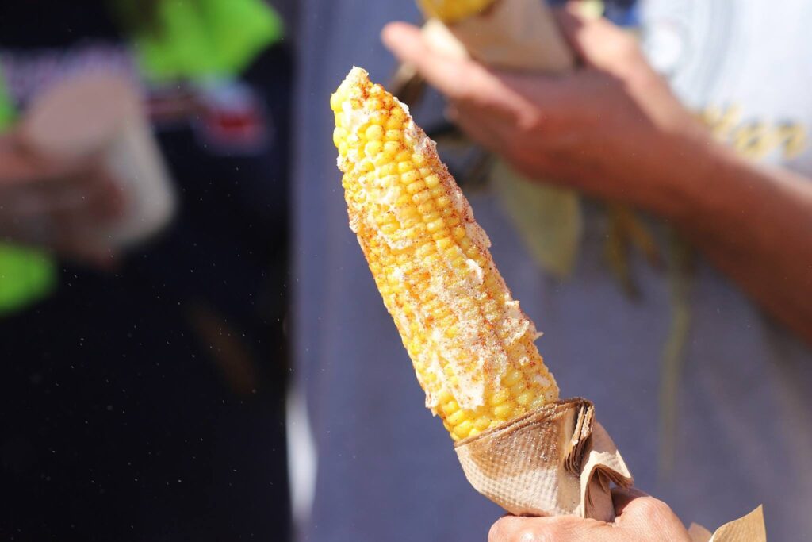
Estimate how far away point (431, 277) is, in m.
1.208
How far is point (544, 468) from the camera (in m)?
1.203
